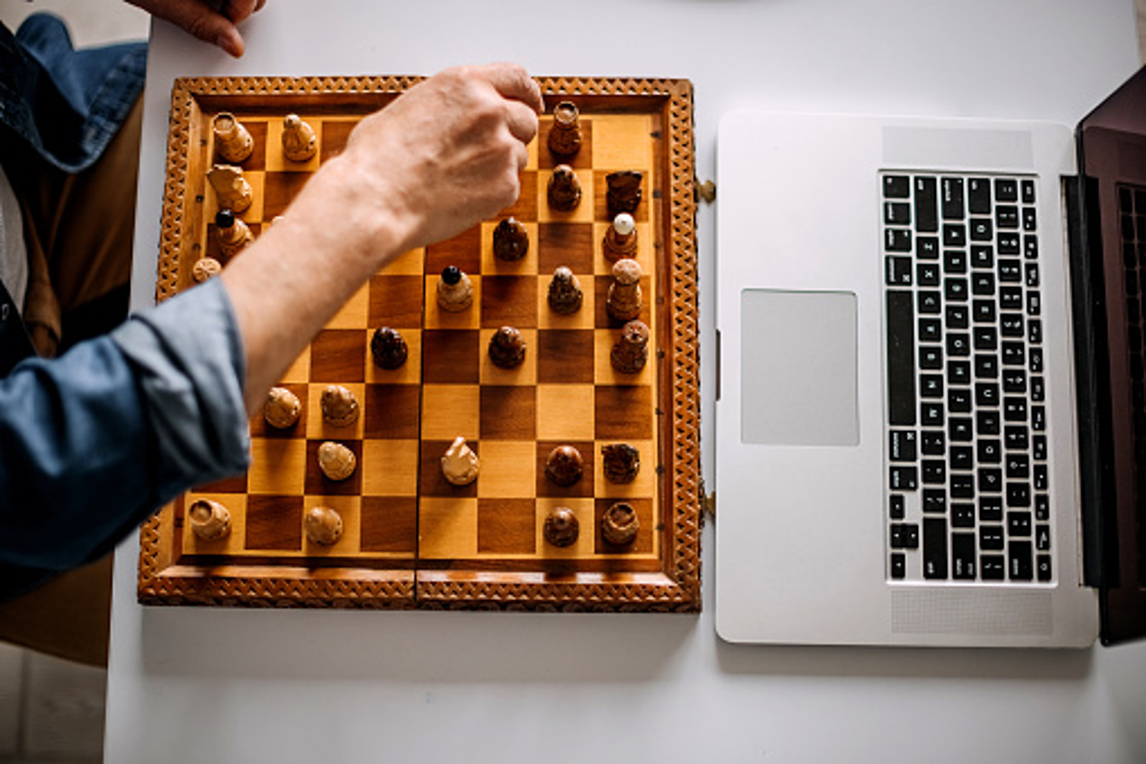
Let me know whether the laptop trackpad located at [798, 368] exceeds 0.14 metres in width. -> no
The laptop trackpad located at [798, 368] is how far from the folding wooden chess box located at [458, 379]? A rough figure will do. -> 0.23 metres
what length is the laptop keyboard located at [967, 382]
A rough figure will do. -> 0.27 metres
